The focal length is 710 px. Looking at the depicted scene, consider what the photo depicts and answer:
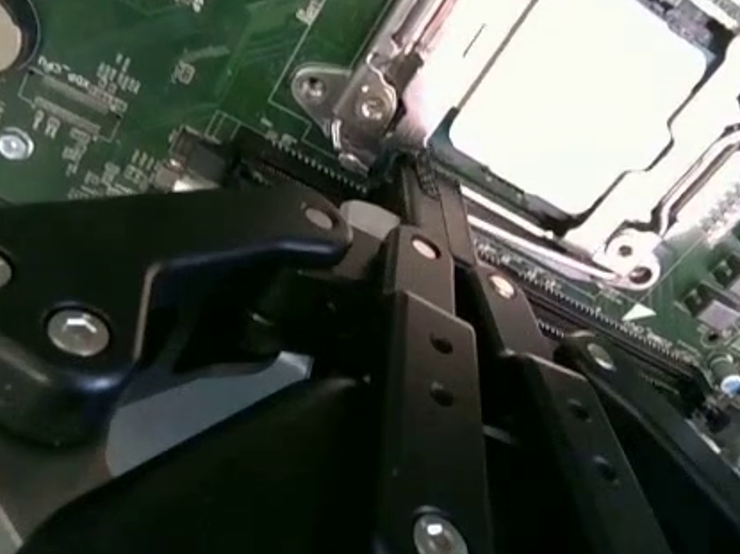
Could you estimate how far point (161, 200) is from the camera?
0.327 feet

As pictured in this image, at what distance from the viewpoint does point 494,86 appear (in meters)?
0.145

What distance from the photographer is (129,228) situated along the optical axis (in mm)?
91

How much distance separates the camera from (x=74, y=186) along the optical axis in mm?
167

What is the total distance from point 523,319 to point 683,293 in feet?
0.277

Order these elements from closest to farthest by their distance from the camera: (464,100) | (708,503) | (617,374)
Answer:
(708,503) < (617,374) < (464,100)

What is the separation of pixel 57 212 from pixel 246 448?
0.038 m

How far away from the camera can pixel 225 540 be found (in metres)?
0.065

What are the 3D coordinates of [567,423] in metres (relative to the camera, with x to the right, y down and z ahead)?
(0.025, 0.019, 0.092)

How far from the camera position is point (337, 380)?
9.2cm

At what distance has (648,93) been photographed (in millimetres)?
146

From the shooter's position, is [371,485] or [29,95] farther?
[29,95]

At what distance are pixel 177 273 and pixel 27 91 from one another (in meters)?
0.090

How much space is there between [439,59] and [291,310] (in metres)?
0.065

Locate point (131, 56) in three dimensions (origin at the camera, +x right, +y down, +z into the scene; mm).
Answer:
(-51, -48, 149)

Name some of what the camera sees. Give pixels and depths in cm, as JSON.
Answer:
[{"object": "cpu", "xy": [582, 91], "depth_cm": 14.5}, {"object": "metal-framed socket", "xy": [362, 95], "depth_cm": 14.7}]

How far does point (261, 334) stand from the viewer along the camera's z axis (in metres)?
0.111

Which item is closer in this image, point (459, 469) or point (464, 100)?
point (459, 469)
